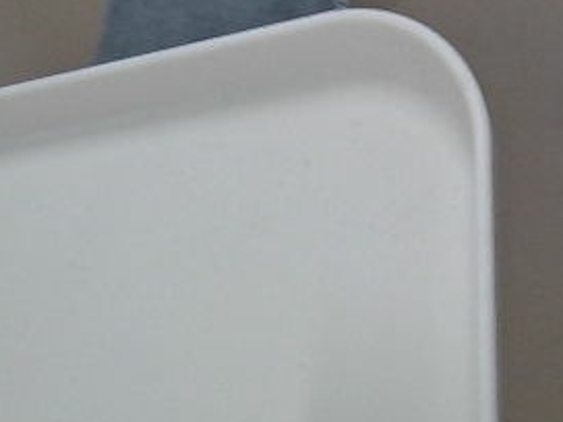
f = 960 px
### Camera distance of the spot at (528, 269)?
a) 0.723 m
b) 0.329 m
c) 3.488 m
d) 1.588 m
b) 0.329 m

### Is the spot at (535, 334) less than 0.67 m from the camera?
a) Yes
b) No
a) Yes

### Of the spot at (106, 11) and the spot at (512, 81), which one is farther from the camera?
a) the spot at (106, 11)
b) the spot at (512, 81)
a) the spot at (106, 11)

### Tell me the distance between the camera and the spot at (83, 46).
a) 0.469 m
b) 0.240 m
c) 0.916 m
a) 0.469 m

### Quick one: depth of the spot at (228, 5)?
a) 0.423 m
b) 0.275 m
a) 0.423 m

